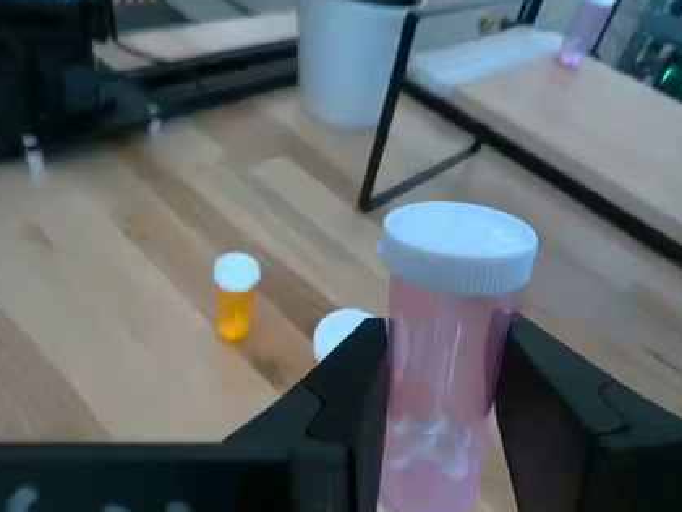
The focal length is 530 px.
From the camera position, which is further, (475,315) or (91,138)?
(91,138)

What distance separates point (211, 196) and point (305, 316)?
0.149 m

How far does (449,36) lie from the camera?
17.03 inches

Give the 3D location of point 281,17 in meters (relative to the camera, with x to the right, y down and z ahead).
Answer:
(-0.084, -0.342, 0.752)

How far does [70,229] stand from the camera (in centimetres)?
40.2

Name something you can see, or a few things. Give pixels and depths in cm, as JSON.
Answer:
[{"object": "pink bottle", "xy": [446, 379], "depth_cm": 9.2}]

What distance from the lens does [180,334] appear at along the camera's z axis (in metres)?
0.354

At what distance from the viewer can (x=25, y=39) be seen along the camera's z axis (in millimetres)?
425

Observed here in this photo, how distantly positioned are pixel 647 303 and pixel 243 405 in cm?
37.3

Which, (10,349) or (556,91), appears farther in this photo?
(556,91)

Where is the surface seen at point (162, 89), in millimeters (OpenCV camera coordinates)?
(-177, -166, 535)

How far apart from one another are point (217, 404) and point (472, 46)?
0.344 metres

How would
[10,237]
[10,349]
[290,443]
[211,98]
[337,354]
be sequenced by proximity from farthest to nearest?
[211,98], [10,237], [10,349], [337,354], [290,443]

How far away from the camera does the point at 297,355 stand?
35.8cm

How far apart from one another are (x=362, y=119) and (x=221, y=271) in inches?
12.46

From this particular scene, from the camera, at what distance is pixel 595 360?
403mm

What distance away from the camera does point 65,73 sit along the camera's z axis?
44.2cm

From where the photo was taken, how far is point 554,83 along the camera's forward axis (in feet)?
1.365
